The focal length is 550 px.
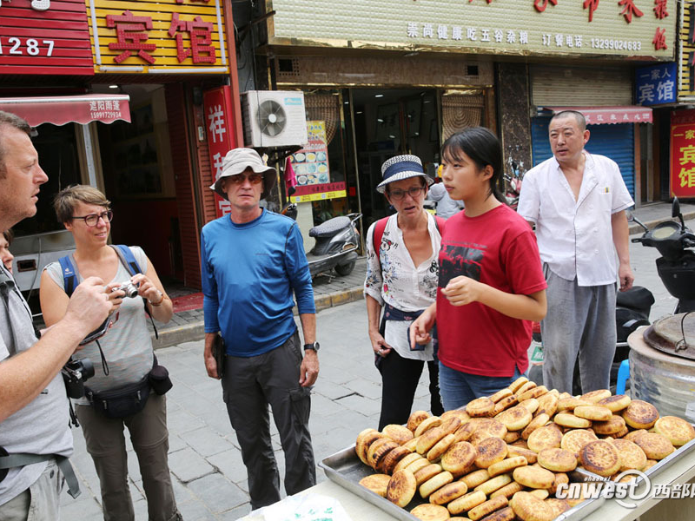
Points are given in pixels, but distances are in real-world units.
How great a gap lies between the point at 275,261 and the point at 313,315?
38cm

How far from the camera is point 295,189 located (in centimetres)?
956

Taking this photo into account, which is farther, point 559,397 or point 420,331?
point 420,331

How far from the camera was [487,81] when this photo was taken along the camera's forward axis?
1185 cm

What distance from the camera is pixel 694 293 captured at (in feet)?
13.6

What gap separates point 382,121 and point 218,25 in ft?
18.0

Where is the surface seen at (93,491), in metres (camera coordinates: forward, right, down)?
(3.47, -1.62, 1.47)

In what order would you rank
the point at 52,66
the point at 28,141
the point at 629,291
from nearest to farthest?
the point at 28,141 → the point at 629,291 → the point at 52,66

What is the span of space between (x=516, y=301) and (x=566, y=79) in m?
12.8

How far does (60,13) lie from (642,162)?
15687 millimetres

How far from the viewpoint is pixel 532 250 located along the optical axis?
90.9 inches

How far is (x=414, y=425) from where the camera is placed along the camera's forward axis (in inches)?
81.2

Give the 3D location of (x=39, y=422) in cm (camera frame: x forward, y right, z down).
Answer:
(166, -94, 50)

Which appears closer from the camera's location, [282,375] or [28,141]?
[28,141]

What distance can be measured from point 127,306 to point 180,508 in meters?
1.36

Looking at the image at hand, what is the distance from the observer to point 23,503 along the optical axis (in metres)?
1.62

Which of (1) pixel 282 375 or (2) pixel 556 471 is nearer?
(2) pixel 556 471

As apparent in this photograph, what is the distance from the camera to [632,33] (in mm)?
12820

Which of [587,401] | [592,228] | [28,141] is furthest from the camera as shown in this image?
[592,228]

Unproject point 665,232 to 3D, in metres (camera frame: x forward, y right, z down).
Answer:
(4.21, 2.38, -0.21)

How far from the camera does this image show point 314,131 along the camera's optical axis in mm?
9768

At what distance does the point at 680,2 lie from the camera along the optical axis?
13809 mm

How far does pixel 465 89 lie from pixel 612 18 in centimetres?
390
